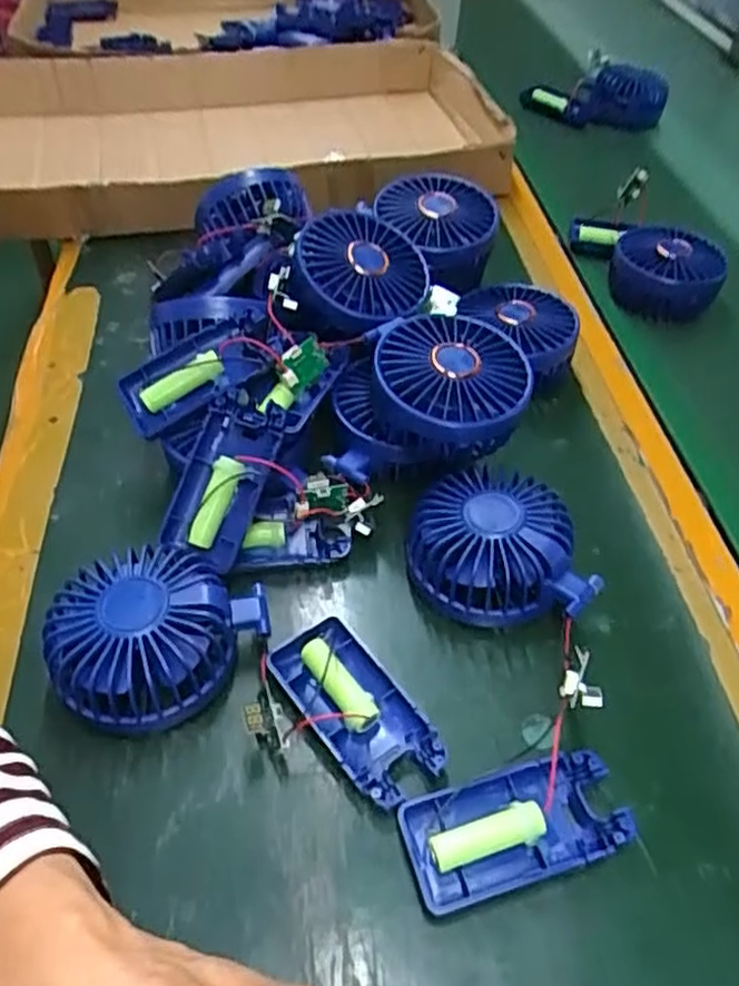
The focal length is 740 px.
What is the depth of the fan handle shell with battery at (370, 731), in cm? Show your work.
Edges: (286, 641), (404, 799)
Real size ≈ 9.2 cm
Size in pixels = √((404 − 286)² + (799 − 641)²) = 197 px
Depth = focal length × real size ÷ size in pixels = 740 × 9.2 ÷ 197 = 34.6 cm
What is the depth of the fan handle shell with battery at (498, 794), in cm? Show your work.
Edges: (414, 880), (628, 809)
Real size ≈ 9.5 cm
Size in pixels = √((628 − 414)² + (880 − 809)²) = 225 px
Depth = focal length × real size ÷ size in pixels = 740 × 9.5 ÷ 225 = 31.2 cm
